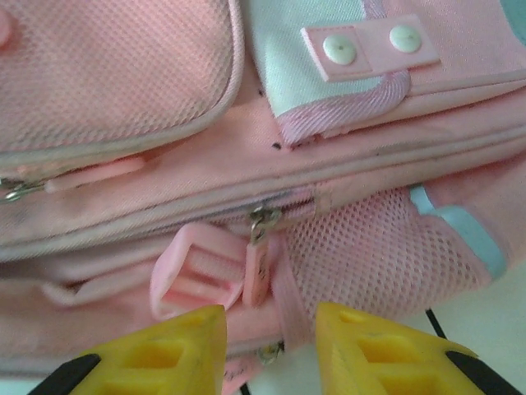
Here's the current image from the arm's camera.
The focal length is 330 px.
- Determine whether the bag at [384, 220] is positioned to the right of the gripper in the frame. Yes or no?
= yes
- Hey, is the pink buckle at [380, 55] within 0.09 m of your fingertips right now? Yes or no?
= no
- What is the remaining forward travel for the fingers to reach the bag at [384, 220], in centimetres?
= 5.3
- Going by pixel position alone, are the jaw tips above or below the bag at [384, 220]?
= below
